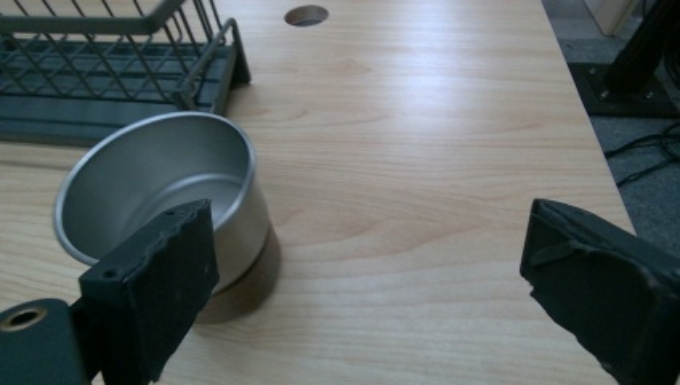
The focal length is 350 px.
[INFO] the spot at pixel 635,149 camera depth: 1.115 m
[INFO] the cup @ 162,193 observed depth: 0.182 m
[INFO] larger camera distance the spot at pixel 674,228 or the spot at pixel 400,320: The spot at pixel 674,228
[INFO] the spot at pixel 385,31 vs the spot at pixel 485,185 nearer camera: The spot at pixel 485,185
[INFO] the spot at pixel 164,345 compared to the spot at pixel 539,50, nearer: The spot at pixel 164,345
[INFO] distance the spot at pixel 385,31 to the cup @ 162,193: 0.278 m
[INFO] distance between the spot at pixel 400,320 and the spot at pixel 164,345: 0.134 m
